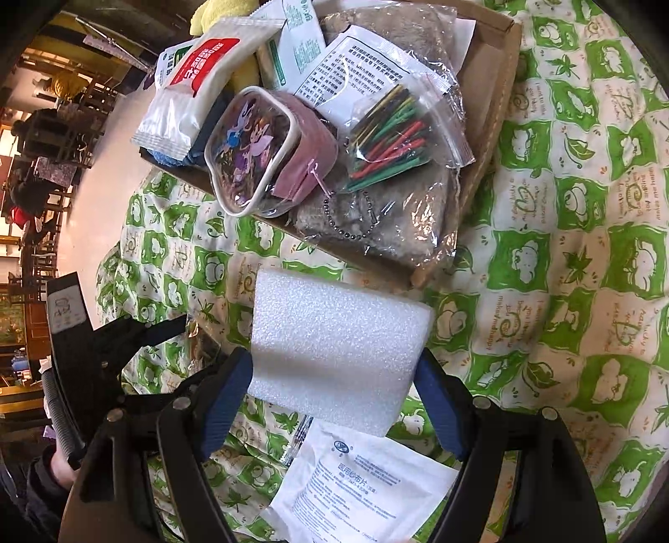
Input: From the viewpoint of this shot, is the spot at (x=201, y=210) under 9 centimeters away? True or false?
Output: false
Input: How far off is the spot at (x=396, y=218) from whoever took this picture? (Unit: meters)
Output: It's about 0.123 meters away.
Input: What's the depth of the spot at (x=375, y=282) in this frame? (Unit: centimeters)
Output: It's 15.5 centimeters away.
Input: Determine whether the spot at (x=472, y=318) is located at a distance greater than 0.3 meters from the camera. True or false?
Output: false
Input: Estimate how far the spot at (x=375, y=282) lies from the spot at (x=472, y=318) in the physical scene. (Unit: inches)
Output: Close to 2.5 inches.
